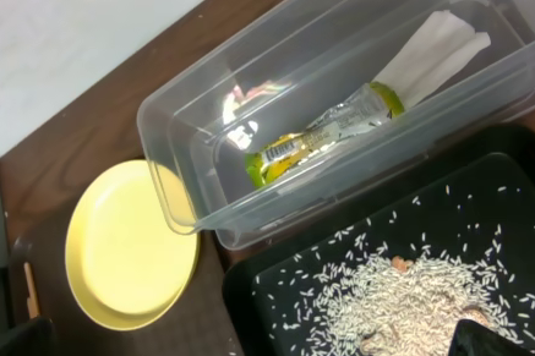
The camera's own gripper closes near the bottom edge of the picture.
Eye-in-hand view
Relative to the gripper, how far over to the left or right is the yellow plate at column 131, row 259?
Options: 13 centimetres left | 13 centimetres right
13 centimetres left
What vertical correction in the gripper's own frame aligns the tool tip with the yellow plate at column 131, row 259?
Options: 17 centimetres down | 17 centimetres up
17 centimetres down
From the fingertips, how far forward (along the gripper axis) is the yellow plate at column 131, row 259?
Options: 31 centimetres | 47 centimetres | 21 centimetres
31 centimetres
